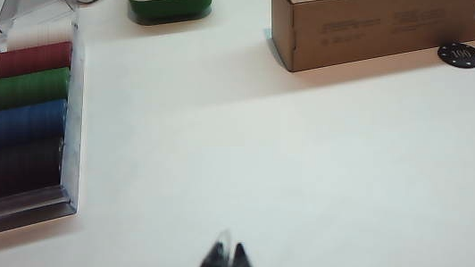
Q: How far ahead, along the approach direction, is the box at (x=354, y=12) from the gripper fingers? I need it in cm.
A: 27.4
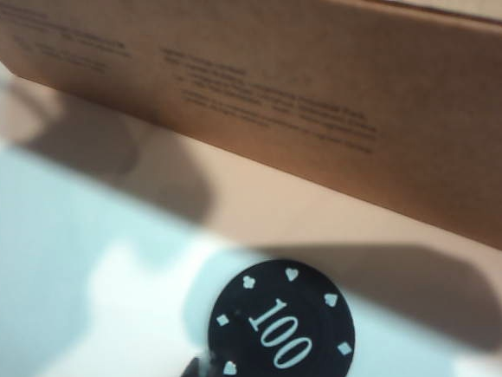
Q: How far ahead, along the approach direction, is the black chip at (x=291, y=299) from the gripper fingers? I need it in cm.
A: 1.0
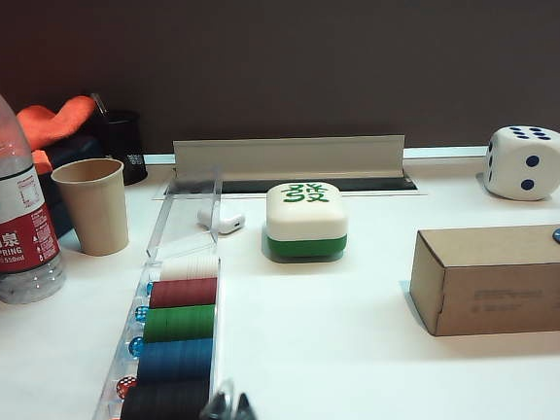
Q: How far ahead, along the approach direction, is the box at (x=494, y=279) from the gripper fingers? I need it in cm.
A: 22.3
